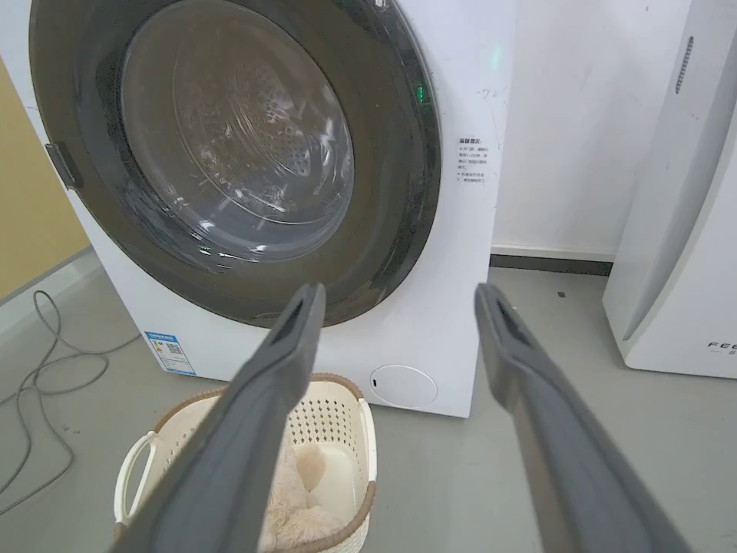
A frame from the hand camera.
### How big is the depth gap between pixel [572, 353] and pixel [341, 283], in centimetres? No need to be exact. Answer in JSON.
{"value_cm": 29}

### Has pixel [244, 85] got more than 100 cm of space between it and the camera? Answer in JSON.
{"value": false}

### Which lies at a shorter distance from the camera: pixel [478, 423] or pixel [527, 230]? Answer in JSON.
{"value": "pixel [478, 423]"}

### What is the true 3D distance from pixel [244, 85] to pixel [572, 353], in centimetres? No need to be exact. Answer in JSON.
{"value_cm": 76}

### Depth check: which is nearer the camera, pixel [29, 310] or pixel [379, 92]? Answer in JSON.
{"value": "pixel [379, 92]"}

